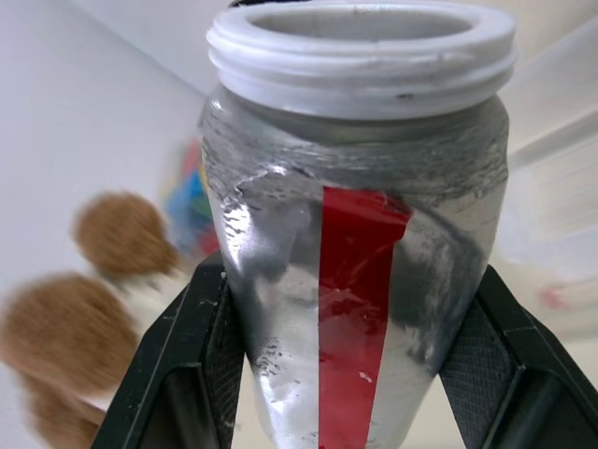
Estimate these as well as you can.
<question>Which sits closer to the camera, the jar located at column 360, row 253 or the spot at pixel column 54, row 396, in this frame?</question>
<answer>the jar located at column 360, row 253</answer>
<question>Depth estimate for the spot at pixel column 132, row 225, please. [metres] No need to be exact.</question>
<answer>0.29 metres</answer>
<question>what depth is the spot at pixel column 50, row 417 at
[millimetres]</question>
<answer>287 millimetres</answer>
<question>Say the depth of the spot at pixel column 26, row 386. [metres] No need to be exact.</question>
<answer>0.29 metres</answer>
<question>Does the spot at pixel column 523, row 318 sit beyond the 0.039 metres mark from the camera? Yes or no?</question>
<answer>yes</answer>
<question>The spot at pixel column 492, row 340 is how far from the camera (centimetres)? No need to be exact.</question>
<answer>6 centimetres</answer>
